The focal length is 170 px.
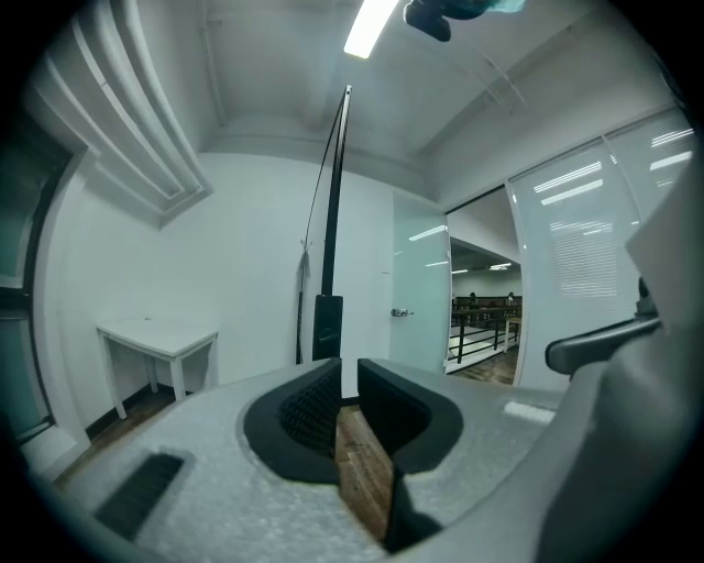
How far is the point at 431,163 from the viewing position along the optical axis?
238.1 centimetres

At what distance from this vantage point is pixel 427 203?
6.614 feet

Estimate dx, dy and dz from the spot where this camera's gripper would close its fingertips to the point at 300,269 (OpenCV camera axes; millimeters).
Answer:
(-486, -135, 1356)

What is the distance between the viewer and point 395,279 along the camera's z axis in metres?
1.74

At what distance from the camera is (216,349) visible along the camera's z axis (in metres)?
1.16

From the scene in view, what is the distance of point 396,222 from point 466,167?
1.42m

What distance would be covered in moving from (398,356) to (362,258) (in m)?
1.13

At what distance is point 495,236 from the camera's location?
2937 mm

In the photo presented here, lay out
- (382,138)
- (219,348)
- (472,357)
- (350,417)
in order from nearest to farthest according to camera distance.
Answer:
1. (219,348)
2. (350,417)
3. (382,138)
4. (472,357)

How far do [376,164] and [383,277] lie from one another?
1577 millimetres

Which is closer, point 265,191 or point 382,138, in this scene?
point 265,191

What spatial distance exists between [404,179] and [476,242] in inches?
71.77

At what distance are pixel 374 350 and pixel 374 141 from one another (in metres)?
2.78

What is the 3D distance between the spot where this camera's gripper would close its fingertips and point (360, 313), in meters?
1.51

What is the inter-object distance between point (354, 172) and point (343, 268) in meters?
1.25

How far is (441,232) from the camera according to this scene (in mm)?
2037

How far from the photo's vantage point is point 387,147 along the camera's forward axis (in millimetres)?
2084

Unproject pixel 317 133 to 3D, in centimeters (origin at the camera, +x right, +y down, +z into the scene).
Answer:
(-47.4, -191.1, 174.1)

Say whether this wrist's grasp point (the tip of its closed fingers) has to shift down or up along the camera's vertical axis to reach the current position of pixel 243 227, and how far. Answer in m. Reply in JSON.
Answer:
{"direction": "up", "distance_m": 0.533}

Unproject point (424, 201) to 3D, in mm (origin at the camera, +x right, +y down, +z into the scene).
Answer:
(941, -1033, 2004)

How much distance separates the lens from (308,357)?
4.628 ft

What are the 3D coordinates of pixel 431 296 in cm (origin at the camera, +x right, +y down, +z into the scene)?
(93.8, 21.0, 187.8)

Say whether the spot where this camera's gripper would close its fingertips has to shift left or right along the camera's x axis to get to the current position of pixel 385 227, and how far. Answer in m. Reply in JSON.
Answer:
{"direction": "right", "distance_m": 0.345}

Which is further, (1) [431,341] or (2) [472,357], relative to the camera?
(2) [472,357]

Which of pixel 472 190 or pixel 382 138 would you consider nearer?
pixel 472 190

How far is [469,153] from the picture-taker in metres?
1.73

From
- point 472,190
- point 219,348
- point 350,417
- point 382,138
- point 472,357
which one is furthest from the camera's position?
point 472,357
